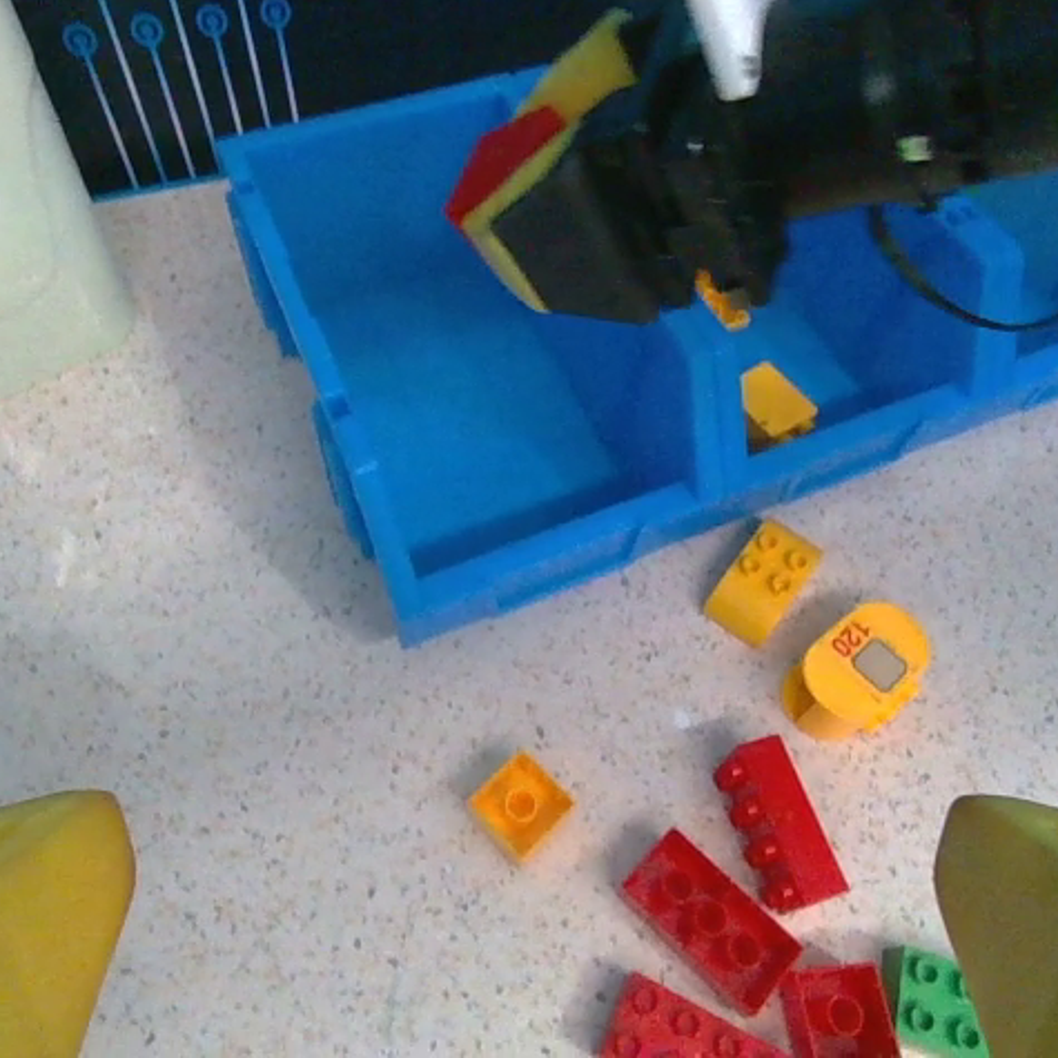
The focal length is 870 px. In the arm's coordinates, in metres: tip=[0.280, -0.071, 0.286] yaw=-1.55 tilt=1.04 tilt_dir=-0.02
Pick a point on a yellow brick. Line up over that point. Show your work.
Yellow brick: pixel (520, 802)
Going straight down, the gripper lands at: (481, 1004)
Gap right in the image ≈ 0.013 m
Gap up in the image ≈ 0.072 m
Image right, in the arm's axes = (cos(yaw), sin(yaw)) = (cos(-1.55), sin(-1.55)) = (0.021, -1.000)
Image up, in the arm's axes = (-sin(yaw), cos(yaw)) = (1.000, 0.021)
Move = gap right × image right + gap up × image up = 0.013 × (0.021, -1.000) + 0.072 × (1.000, 0.021) = (0.072, -0.011) m
Target = tip + move = (0.280, -0.071) + (0.072, -0.011) = (0.352, -0.082) m
Length of the move = √(0.072² + (-0.011)²) = 0.073 m
Lined up before the move (within 0.02 m)? 0.073 ≥ 0.02, so no
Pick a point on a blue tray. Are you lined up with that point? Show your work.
Blue tray: pixel (513, 451)
Going straight down, the gripper lands at: (481, 1004)
Gap right in the image ≈ 0.009 m
Gap up in the image ≈ 0.254 m
Image right, in the arm's axes = (cos(yaw), sin(yaw)) = (cos(-1.55), sin(-1.55)) = (0.021, -1.000)
Image up, in the arm's axes = (-sin(yaw), cos(yaw)) = (1.000, 0.021)
Move = gap right × image right + gap up × image up = 0.009 × (0.021, -1.000) + 0.254 × (1.000, 0.021) = (0.254, -0.004) m
Target = tip + move = (0.280, -0.071) + (0.254, -0.004) = (0.534, -0.075) m
Length of the move = √(0.254² + (-0.004)²) = 0.254 m
Lined up (within 0.02 m)? 0.254 ≥ 0.02, so no
